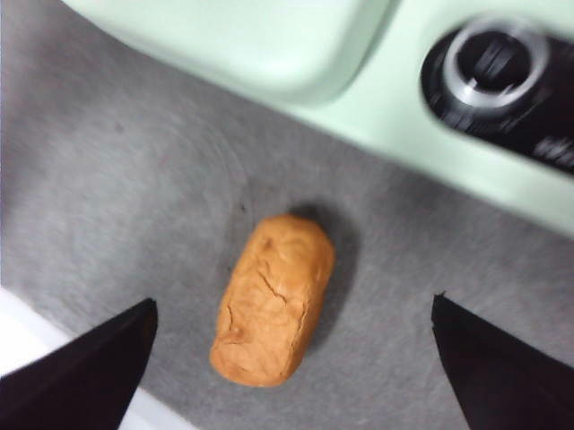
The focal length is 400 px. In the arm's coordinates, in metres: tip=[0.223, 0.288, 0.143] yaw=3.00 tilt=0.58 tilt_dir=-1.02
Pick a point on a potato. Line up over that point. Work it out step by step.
Potato: at (273, 301)
Where the gripper would land: (371, 279)
Offset right in the picture ≈ -0.038 m
Offset up in the picture ≈ -0.008 m
Picture right, in the arm's axes = (cos(yaw), sin(yaw)) = (cos(3.00), sin(3.00)) = (-0.990, 0.141)
Picture up, in the arm's axes = (-sin(yaw), cos(yaw)) = (-0.141, -0.990)
Move = offset right × picture right + offset up × picture up = -0.038 × (-0.990, 0.141) + (-0.008) × (-0.141, -0.990) = (0.039, 0.003) m
New position = tip + move = (0.223, 0.288) + (0.039, 0.003) = (0.262, 0.291) m
Length of the move = √(0.039² + 0.003²) = 0.039 m
Lined up to begin with (within 0.02 m)? 0.039 ≥ 0.02, so no
